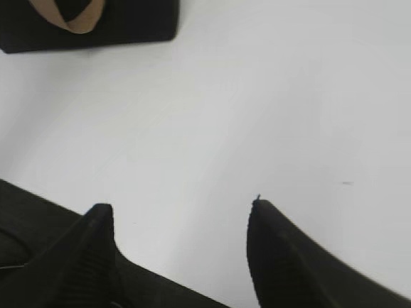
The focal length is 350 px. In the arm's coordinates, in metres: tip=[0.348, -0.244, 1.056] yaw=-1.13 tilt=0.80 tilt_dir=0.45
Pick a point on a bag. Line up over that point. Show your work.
Bag: at (84, 24)
Going straight down, the gripper lands at: (180, 273)
Offset right in the picture ≈ -0.116 m
Offset up in the picture ≈ 0.293 m
Picture right, in the arm's axes = (cos(yaw), sin(yaw)) = (cos(-1.13), sin(-1.13)) = (0.427, -0.904)
Picture up, in the arm's axes = (-sin(yaw), cos(yaw)) = (0.904, 0.427)
Move = offset right × picture right + offset up × picture up = -0.116 × (0.427, -0.904) + 0.293 × (0.904, 0.427) = (0.215, 0.230) m
New position = tip + move = (0.348, -0.244) + (0.215, 0.230) = (0.563, -0.014) m
Distance to move = √(0.215² + 0.230²) = 0.315 m
Lined up before the move (within 0.02 m)? 0.315 ≥ 0.02, so no
